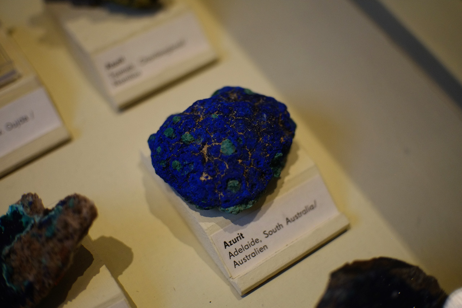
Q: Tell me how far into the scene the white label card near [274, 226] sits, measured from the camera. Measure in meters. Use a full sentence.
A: Looking through the camera, the white label card near [274, 226] is about 0.247m away.
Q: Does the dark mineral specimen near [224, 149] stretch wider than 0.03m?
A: yes
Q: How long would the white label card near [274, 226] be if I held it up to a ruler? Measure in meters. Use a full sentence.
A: The true length of the white label card near [274, 226], not its pixel size, is 0.053m.
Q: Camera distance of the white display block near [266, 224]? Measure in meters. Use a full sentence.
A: The white display block near [266, 224] has a depth from the camera of 0.246m.
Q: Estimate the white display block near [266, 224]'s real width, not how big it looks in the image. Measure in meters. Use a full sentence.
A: Width-wise, the white display block near [266, 224] comes in at 0.059m.
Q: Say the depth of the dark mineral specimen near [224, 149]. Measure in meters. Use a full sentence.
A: Seen from the camera, the dark mineral specimen near [224, 149] lies at a depth of 0.231m.
